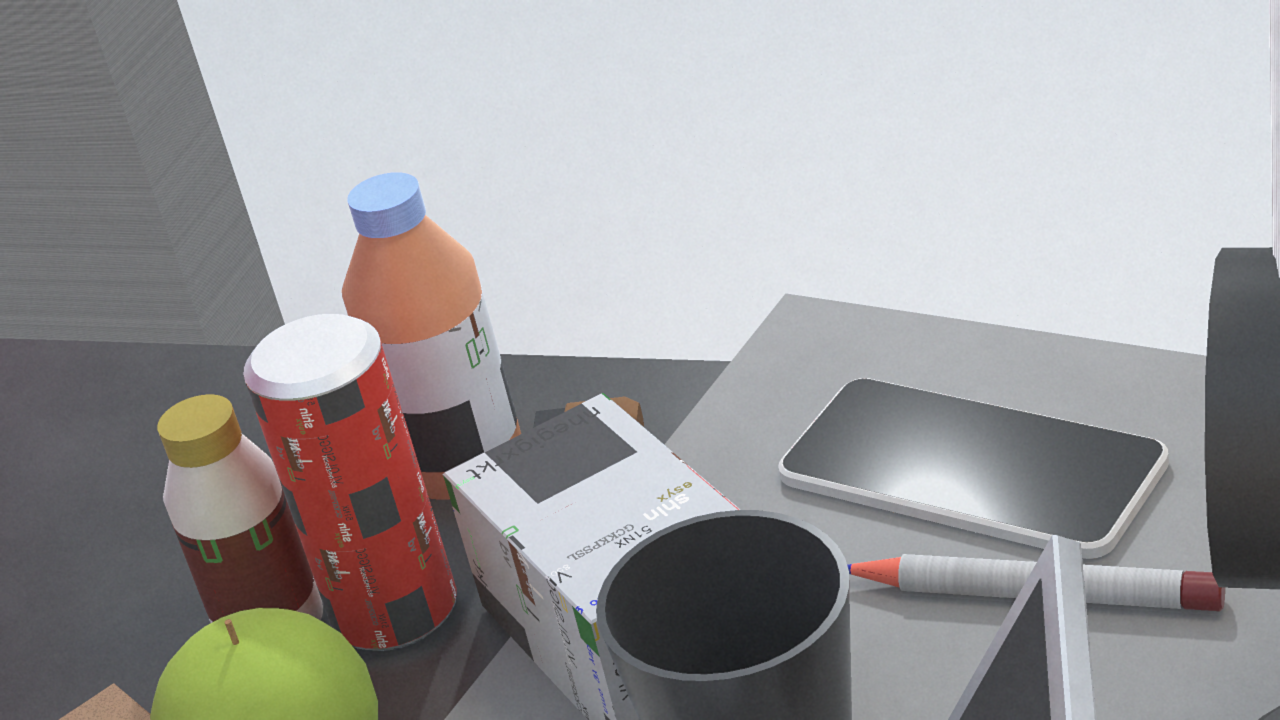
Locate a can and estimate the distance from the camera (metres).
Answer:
(352, 480), 0.880 metres

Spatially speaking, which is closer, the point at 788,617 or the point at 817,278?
the point at 788,617

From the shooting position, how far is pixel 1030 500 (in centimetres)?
91.9

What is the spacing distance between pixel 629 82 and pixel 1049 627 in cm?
262.1

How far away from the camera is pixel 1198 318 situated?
247.7cm

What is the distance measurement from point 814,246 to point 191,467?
6.184 ft

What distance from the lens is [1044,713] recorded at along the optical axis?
566 millimetres

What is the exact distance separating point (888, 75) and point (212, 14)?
1155 mm

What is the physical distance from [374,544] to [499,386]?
12.4 cm

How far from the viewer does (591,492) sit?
0.874m

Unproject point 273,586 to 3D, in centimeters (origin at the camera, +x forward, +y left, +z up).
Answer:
(92.8, 14.6, -9.1)

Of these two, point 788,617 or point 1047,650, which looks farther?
point 788,617

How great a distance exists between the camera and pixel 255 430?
1080mm

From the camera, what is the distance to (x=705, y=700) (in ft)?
2.407

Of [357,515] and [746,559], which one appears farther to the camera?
[357,515]

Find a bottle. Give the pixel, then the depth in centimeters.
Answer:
(428, 327), 95.9 centimeters

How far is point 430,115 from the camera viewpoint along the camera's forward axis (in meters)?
3.195

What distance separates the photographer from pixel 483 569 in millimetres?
913

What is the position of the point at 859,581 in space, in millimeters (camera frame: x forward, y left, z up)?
(911, -86, -87)
